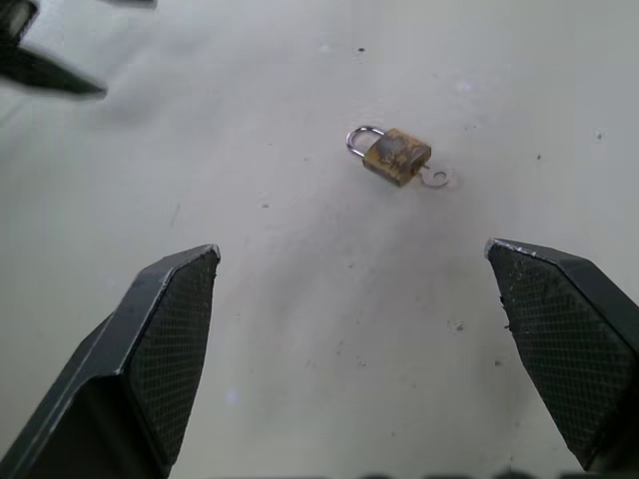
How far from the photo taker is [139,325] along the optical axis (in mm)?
63

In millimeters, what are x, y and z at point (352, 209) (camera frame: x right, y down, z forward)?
(16, -12, 157)

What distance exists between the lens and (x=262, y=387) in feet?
0.410

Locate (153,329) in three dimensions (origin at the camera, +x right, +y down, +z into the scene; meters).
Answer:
(-0.026, 0.015, 0.064)

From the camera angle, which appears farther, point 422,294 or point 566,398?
point 422,294

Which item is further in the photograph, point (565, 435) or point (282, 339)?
point (282, 339)

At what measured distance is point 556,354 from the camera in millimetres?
74

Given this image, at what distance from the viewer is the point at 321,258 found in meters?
0.149

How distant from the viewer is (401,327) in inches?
4.86

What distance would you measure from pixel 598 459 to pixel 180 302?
0.253 ft

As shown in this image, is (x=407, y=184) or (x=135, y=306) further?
(x=407, y=184)

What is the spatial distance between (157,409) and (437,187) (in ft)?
0.405

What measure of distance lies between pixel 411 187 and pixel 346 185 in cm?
2.7

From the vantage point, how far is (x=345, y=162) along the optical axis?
170 millimetres

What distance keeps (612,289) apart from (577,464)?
0.041m

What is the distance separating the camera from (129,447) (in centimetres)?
6.1

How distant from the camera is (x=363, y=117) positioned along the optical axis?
0.180 meters

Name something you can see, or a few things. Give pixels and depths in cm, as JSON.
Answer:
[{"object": "brass padlock", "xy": [396, 156], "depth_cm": 15.6}]
